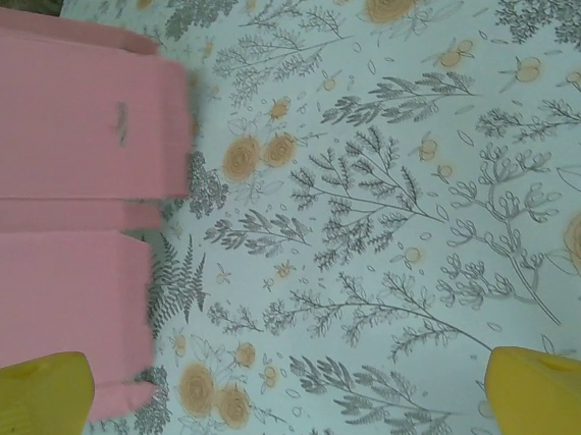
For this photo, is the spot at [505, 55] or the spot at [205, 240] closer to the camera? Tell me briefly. The spot at [505, 55] is nearer.
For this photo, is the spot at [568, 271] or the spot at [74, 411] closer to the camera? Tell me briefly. The spot at [74, 411] is nearer.
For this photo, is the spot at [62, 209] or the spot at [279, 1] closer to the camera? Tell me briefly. The spot at [62, 209] is nearer.
